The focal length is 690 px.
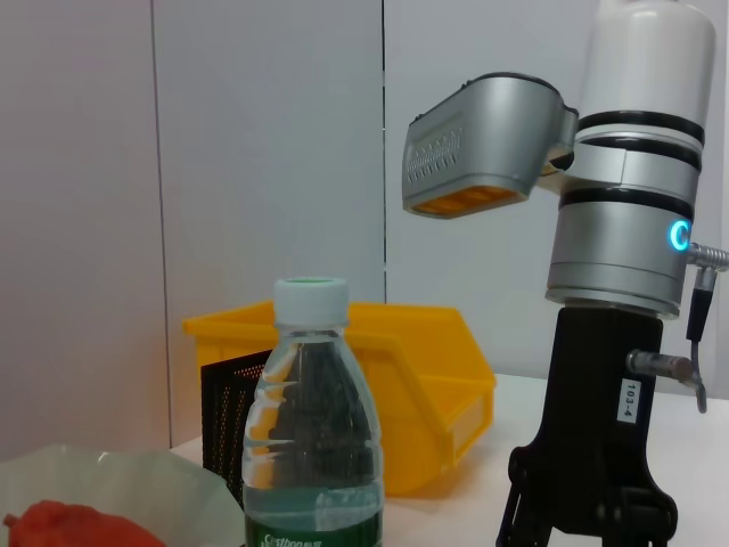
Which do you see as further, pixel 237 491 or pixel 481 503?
pixel 481 503

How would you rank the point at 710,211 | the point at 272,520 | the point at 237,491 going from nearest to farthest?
1. the point at 272,520
2. the point at 237,491
3. the point at 710,211

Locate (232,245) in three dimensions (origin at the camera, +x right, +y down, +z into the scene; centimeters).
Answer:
(-12.3, -3.1, 68.6)

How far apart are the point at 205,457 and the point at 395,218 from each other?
0.56 metres

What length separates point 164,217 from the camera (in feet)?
1.99

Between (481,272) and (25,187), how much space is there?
57.6 centimetres

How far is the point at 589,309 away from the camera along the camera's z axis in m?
0.32

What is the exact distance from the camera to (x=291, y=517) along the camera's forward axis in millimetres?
275

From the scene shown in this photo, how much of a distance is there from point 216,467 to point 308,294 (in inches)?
8.30

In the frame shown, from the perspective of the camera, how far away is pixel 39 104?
1.639 feet

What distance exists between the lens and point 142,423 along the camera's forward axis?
0.59 metres

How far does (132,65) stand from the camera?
22.55 inches

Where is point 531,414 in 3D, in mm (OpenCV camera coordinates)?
(178, 140, 711)

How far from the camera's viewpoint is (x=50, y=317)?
512 millimetres

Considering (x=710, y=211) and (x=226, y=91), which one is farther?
(x=710, y=211)

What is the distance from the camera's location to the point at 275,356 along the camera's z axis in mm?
295

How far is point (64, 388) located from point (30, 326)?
0.186 feet

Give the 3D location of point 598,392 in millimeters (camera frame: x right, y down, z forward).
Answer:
(106, 51, 307)

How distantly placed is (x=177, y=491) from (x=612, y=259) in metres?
0.28

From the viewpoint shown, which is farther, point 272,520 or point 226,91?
point 226,91

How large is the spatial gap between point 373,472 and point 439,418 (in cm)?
19.3

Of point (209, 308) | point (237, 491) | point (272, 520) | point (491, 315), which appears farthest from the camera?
point (491, 315)

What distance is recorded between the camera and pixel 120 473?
1.438 ft
